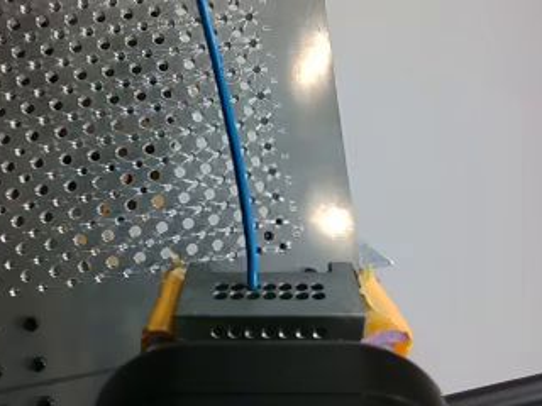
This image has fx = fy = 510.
From this vantage point, how far off is the spot at pixel x=400, y=251?
Answer:
43.5 cm
From this vantage point, how far off is the spot at pixel x=2, y=112?
Answer:
36.8 cm
From this vantage point, how far off is the spot at pixel x=124, y=222?
Answer:
37.9 cm
From this vantage point, how far off is the spot at pixel x=517, y=186?
Answer:
45.3 cm
From this vantage point, how far off is the spot at pixel x=222, y=195?
Answer:
39.2 cm
From this vantage point, how far off is the spot at pixel x=160, y=126?
Answer:
38.4 cm
